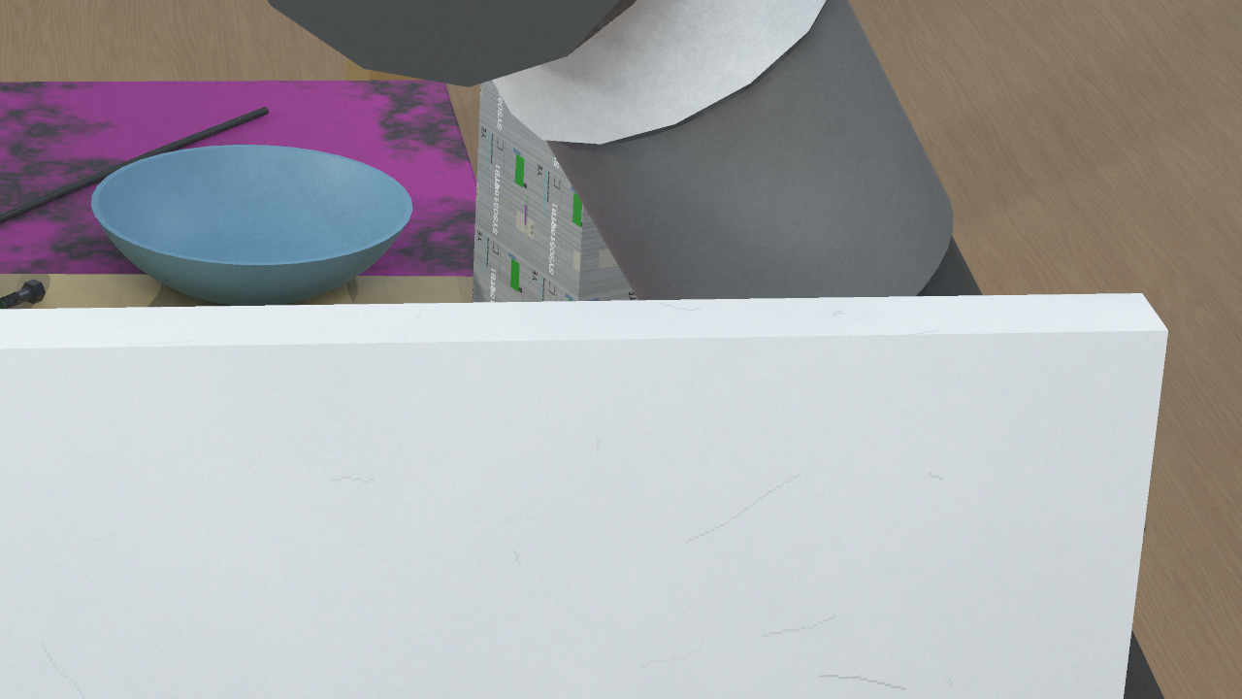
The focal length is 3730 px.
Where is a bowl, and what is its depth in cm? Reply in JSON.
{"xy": [251, 220], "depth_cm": 179.5}
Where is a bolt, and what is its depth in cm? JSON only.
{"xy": [25, 294], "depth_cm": 170.7}
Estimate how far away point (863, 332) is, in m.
0.79
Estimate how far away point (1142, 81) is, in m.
3.94
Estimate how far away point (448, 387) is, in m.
0.78
